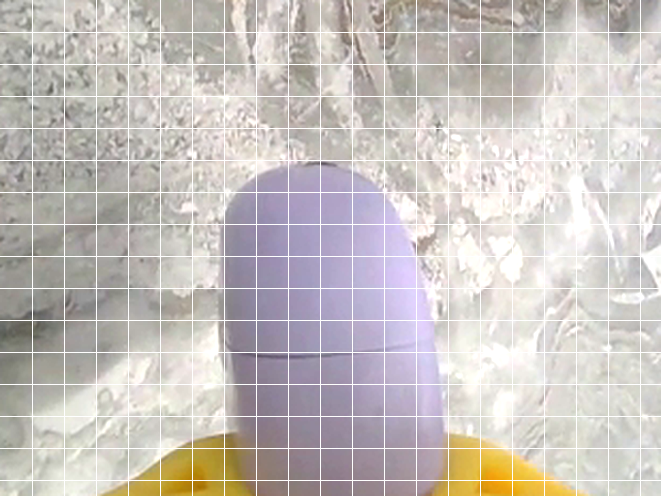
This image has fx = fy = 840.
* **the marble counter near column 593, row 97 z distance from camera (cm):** 27
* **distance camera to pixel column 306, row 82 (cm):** 17
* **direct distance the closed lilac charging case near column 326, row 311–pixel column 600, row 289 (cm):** 20
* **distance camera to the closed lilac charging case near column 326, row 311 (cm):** 8
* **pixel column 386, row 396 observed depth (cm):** 8
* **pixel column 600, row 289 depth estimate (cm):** 26
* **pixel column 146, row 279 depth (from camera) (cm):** 13
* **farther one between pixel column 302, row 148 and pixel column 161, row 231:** pixel column 302, row 148
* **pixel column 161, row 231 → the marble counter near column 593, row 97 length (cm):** 18
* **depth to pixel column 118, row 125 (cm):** 13
